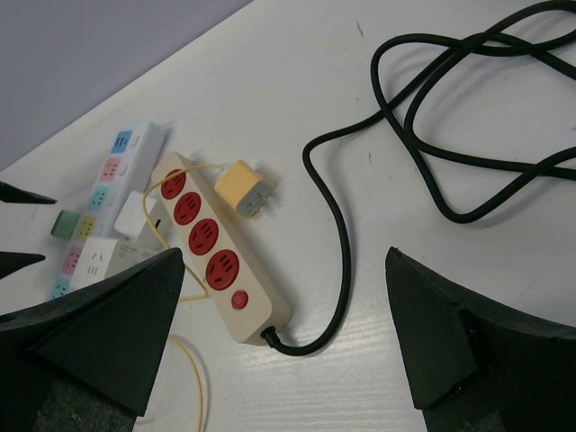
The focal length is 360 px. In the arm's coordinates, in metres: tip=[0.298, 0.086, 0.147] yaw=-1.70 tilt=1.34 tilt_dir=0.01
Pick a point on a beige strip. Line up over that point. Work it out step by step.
Beige strip: pixel (217, 253)
Spot straight below the gripper: (388, 307)
Offset right in the picture: about -0.141 m
Offset up in the picture: about 0.055 m
Picture right, in the arm's axes = (cos(yaw), sin(yaw)) = (cos(-1.70), sin(-1.70)) = (-0.129, -0.992)
Picture up, in the arm's axes = (-sin(yaw), cos(yaw)) = (0.992, -0.129)
Move = offset right * picture right + offset up * picture up = -0.141 * (-0.129, -0.992) + 0.055 * (0.992, -0.129) = (0.073, 0.133) m
Goal = tip + move = (0.298, 0.086) + (0.073, 0.133) = (0.371, 0.219) m
Distance to move = sqrt(0.073^2 + 0.133^2) = 0.152 m
Lined up already (within 0.02 m)? 0.152 >= 0.02, so no
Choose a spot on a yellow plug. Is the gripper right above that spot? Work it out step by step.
Yellow plug: pixel (244, 188)
Spot straight below the gripper: (388, 307)
Offset right in the picture: about -0.117 m
Offset up in the picture: about 0.116 m
Picture right, in the arm's axes = (cos(yaw), sin(yaw)) = (cos(-1.70), sin(-1.70)) = (-0.129, -0.992)
Picture up, in the arm's axes = (-sin(yaw), cos(yaw)) = (0.992, -0.129)
Move = offset right * picture right + offset up * picture up = -0.117 * (-0.129, -0.992) + 0.116 * (0.992, -0.129) = (0.130, 0.101) m
Goal = tip + move = (0.298, 0.086) + (0.130, 0.101) = (0.428, 0.187) m
Distance to move = sqrt(0.130^2 + 0.101^2) = 0.165 m
Lined up (within 0.02 m)? 0.165 >= 0.02, so no
